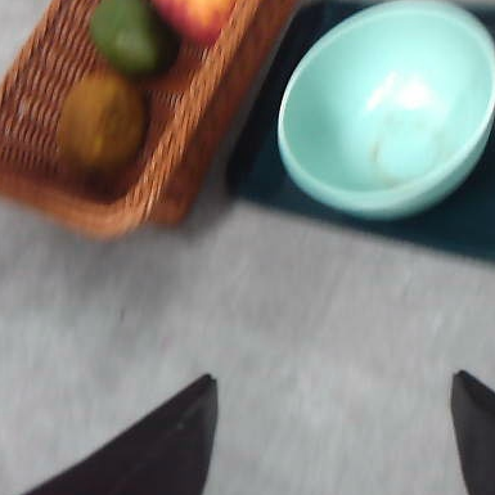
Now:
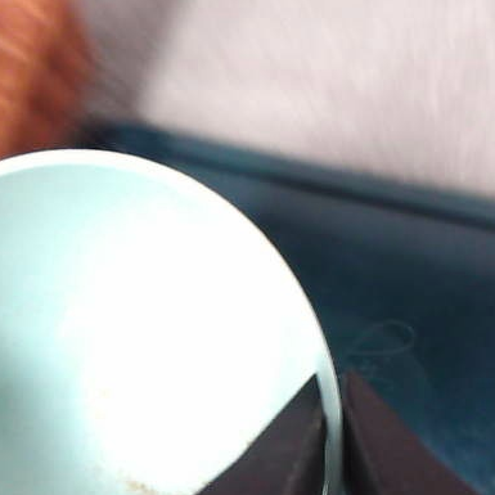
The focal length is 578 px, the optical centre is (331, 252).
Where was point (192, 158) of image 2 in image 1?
hidden
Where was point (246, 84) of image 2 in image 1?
out of view
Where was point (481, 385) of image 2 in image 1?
out of view
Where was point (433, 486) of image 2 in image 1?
on the gripper
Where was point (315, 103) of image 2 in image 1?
out of view
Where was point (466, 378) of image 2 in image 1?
out of view
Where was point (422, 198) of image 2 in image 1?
out of view
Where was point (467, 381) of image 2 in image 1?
out of view
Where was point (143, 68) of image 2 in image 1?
out of view
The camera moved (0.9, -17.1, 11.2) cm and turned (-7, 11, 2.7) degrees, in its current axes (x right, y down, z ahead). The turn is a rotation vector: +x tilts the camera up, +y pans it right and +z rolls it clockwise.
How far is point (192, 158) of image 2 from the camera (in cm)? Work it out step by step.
Same point in image 1: hidden, so can't triangulate
Depth by eye ≈ 26.6 cm
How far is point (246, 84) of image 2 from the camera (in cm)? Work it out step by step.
Same point in image 1: out of view, so can't triangulate
Depth by eye ≈ 27.3 cm
